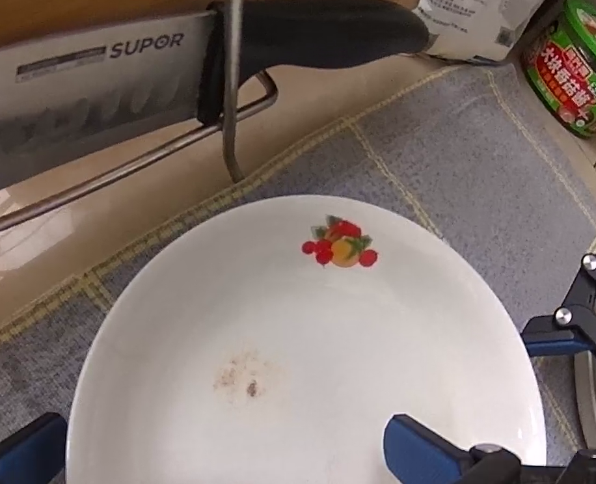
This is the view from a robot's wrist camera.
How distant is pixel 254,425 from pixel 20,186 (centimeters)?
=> 12.2 cm
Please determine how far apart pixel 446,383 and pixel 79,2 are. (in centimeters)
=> 18.0 cm
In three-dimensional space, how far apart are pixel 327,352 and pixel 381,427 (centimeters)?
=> 3.4 cm
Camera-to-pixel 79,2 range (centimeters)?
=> 9.5 cm
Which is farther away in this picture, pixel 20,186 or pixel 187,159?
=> pixel 187,159
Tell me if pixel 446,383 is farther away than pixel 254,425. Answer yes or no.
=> yes
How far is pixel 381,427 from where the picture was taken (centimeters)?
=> 16.4 cm
